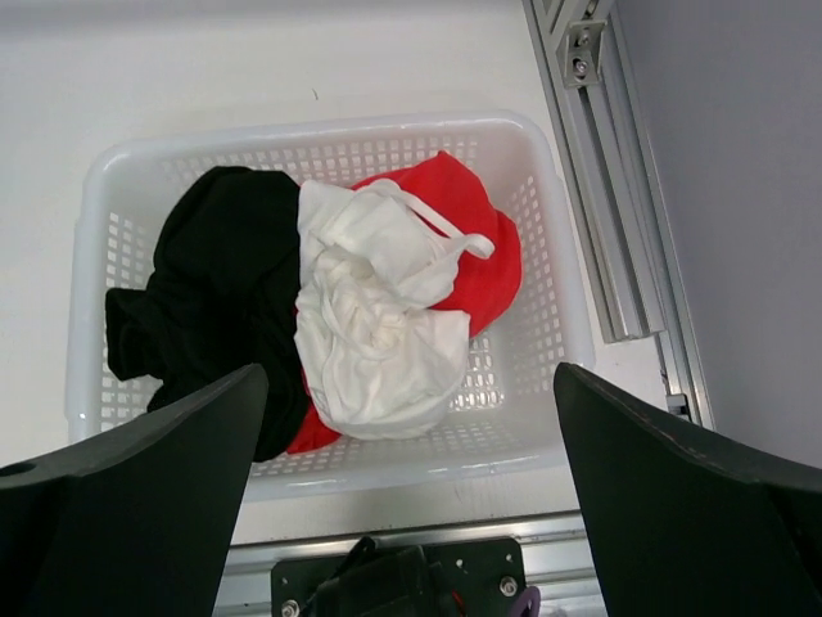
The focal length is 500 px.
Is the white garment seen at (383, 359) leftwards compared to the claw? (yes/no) Yes.
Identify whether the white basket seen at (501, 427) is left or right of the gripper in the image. Right.
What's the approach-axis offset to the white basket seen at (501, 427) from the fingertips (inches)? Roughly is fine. 4 in.
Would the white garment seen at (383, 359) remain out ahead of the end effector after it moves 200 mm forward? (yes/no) No.
